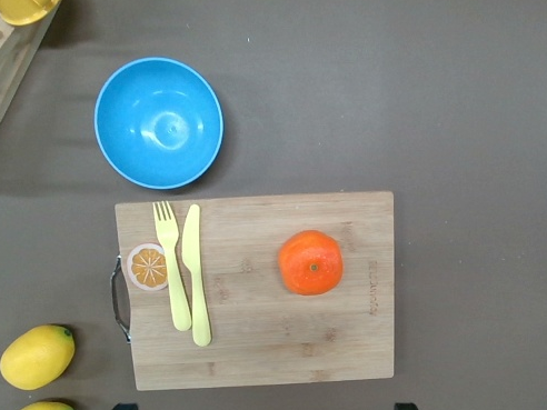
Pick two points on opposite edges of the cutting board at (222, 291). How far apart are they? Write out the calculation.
Physical size: about 32.2 cm
Opposite edges: (129, 295), (392, 285)
Apparent size = sqrt((392 - 129)^2 + (295 - 285)^2) = 263 px
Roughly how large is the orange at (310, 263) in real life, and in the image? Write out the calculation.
Physical size: about 7.0 cm
Opposite edges: (303, 231), (318, 293)
Apparent size = sqrt((318 - 303)^2 + (293 - 231)^2) = 64 px
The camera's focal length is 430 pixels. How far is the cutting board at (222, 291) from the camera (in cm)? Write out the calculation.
Distance = focal length * physical size / apparent size = 430 * 32.2 / 263 = 52.6 cm
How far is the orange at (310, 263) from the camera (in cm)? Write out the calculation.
Distance = focal length * physical size / apparent size = 430 * 7.0 / 64 = 47.0 cm
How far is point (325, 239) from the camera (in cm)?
47.9
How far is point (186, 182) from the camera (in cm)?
46.5
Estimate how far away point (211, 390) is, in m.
0.56
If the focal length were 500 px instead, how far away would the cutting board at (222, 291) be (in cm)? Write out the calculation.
Distance = focal length * physical size / apparent size = 500 * 32.2 / 263 = 61.2 cm
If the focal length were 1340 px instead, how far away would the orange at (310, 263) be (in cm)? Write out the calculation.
Distance = focal length * physical size / apparent size = 1340 * 7.0 / 64 = 146.6 cm
